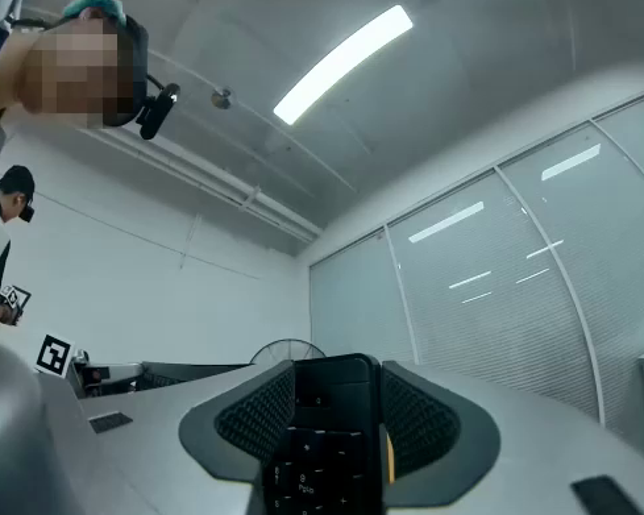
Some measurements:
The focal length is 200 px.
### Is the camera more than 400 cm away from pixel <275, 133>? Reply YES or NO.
NO.

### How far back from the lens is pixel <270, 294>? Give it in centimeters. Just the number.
206.6

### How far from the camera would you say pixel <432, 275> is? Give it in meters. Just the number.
1.300

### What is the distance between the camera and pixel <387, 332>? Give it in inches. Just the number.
55.2

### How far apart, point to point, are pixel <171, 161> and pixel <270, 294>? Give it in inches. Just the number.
60.8

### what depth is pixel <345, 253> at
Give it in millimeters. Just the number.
2020

